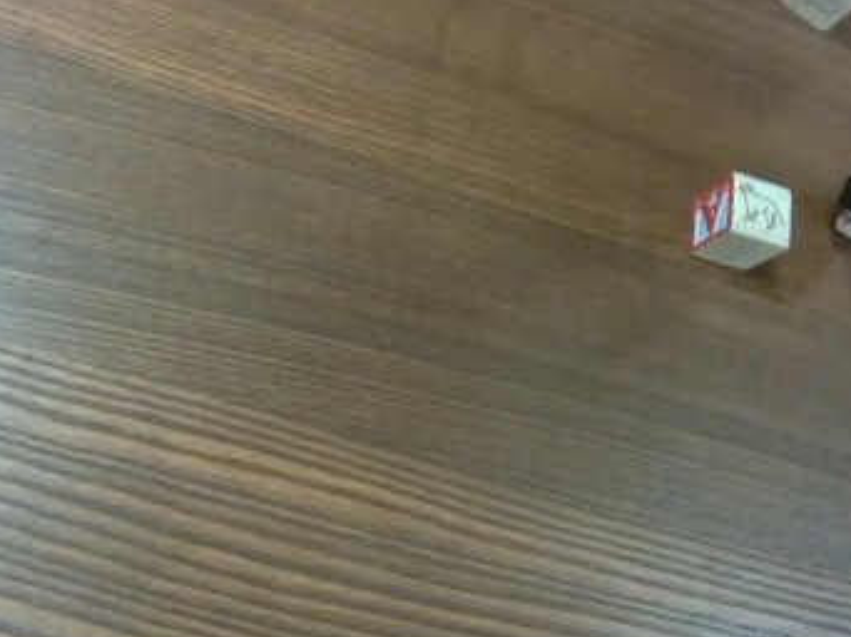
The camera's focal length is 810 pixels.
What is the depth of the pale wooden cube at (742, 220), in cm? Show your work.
Actual size: about 4.1 cm
Edges: (742, 175), (742, 267)
Apparent size = 267 - 175 = 92 px
Depth = focal length * actual size / apparent size = 810 * 4.1 / 92 = 36.1 cm
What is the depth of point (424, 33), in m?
0.362
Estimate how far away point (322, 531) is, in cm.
30.6
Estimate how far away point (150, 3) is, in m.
0.333
